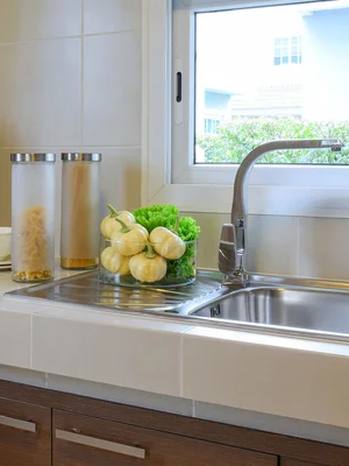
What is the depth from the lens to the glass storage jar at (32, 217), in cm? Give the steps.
Edges: (33, 152), (32, 282)
True size parallel to the image plane ≈ 27.8 cm
Size in pixels = sqrt((33 - 32)^2 + (282 - 152)^2) = 130 px
Focal length ≈ 680 px
Depth = focal length * true size / size in pixels = 680 * 27.8 / 130 = 145.4 cm
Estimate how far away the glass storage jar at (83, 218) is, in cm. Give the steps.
Edges: (81, 152), (80, 269)
True size parallel to the image plane ≈ 28.2 cm
Size in pixels = sqrt((81 - 80)^2 + (269 - 152)^2) = 117 px
Depth = focal length * true size / size in pixels = 680 * 28.2 / 117 = 163.9 cm
